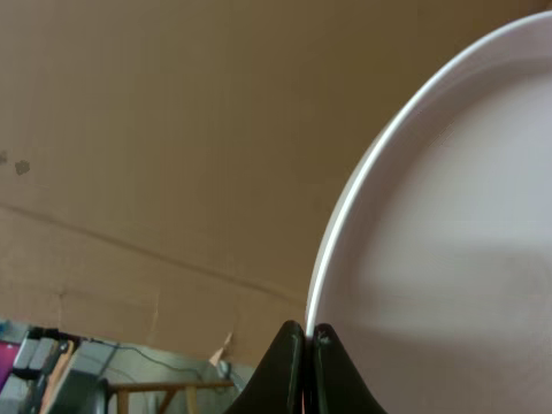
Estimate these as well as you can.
does the point at (5, 232) sit closer to the lens than the point at (106, 20) does
True or false?
False
need distance the point at (239, 284) to the point at (37, 385)
Approximately 2127 mm.
Distance from camera to the point at (179, 373): does it exceed 1000 mm? True or false?
True
For this image, determine the depth of the point at (239, 284).
536 mm.
What depth does the camera see the point at (71, 384) at?
It's roughly 1897 mm from the lens.
In this picture, how far from the camera is the point at (37, 385)?
2074 mm, roughly.
